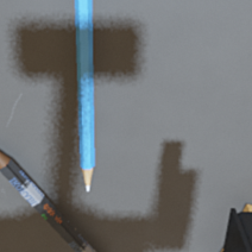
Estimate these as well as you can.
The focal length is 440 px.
In this image, the depth of the pencil at pixel (84, 50) is roughly 0.197 meters.
Of the spot at pixel (75, 38) and the spot at pixel (202, 205), the more remote from the camera is the spot at pixel (202, 205).
The camera depth at the spot at pixel (23, 109) is 0.218 meters.
Measured point to point, the pencil at pixel (84, 50) and the spot at pixel (23, 109) are 0.047 meters apart.
The vector from the spot at pixel (202, 205) to the spot at pixel (27, 107) has a length of 0.113 meters.
The estimated depth of the spot at pixel (27, 107) from the camera is 0.218 meters.
